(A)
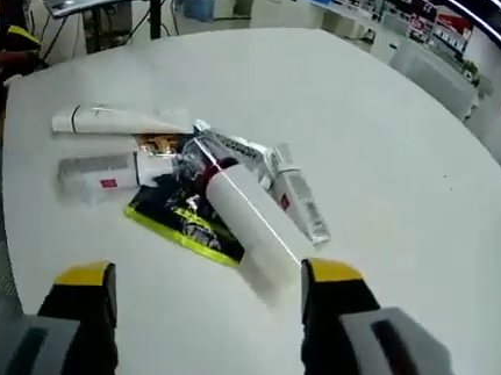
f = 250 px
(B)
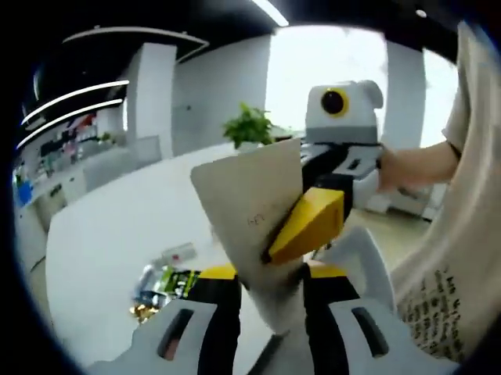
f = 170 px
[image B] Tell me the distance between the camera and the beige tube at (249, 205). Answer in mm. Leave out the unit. 68
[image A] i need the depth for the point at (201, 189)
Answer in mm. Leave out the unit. 233
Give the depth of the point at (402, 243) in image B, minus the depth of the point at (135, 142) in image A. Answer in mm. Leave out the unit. 1085
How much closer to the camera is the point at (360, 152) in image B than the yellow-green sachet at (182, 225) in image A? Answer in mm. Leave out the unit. 90
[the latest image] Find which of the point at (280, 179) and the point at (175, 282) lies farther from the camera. point at (175, 282)
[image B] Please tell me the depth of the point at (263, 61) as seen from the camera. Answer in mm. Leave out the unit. 1910
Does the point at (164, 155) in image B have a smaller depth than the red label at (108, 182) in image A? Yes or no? no
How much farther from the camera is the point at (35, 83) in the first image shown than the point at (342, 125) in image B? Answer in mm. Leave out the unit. 164
